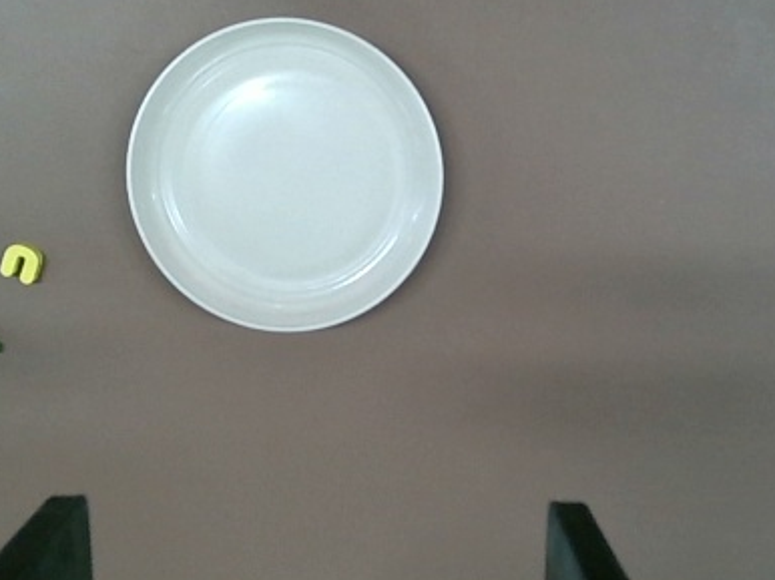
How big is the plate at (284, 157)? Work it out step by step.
Actual size ≈ 19.8 cm
Edge pixels: (127, 174), (442, 174)
Size in pixels = 442 − 127 = 315 px
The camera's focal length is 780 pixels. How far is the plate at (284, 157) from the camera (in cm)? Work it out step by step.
Distance = focal length × actual size ÷ size in pixels = 780 × 19.8 ÷ 315 = 49.0 cm
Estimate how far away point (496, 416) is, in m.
0.540
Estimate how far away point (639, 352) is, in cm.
53.1
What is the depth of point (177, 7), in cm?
49.5
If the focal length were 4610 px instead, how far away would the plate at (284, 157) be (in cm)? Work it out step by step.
Distance = focal length × actual size ÷ size in pixels = 4610 × 19.8 ÷ 315 = 289.8 cm
